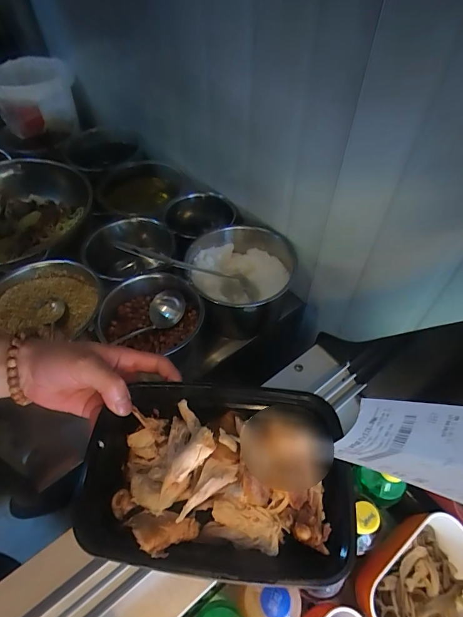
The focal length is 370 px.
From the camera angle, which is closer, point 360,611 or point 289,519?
point 289,519

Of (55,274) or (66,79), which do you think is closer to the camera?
(55,274)

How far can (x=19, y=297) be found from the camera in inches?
22.98

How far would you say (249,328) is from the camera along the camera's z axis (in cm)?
65.1

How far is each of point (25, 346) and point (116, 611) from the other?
46.3cm

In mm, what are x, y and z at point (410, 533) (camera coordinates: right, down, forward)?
(210, 264, 431)

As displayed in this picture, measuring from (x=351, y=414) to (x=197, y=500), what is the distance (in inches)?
9.76

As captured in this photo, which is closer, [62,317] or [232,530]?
[232,530]

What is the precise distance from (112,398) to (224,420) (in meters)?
0.102

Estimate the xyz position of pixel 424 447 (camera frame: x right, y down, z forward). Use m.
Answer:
(0.092, 0.066, 0.176)

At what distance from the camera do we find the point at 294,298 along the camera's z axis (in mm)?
691

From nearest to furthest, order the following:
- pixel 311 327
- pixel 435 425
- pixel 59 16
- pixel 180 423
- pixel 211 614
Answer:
pixel 435 425
pixel 180 423
pixel 211 614
pixel 311 327
pixel 59 16

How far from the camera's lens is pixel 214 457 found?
307mm

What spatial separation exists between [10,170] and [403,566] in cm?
102.7

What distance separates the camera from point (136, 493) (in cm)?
29.3

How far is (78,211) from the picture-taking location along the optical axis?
837 millimetres

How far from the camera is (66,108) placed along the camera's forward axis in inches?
37.70

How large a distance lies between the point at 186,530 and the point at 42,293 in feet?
1.515

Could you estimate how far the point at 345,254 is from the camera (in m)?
0.565

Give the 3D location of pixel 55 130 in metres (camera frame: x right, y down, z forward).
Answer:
(-0.465, -0.470, 0.969)

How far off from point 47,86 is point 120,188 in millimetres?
384

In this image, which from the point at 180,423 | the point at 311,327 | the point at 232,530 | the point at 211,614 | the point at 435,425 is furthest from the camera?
the point at 311,327

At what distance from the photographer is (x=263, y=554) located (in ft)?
0.916
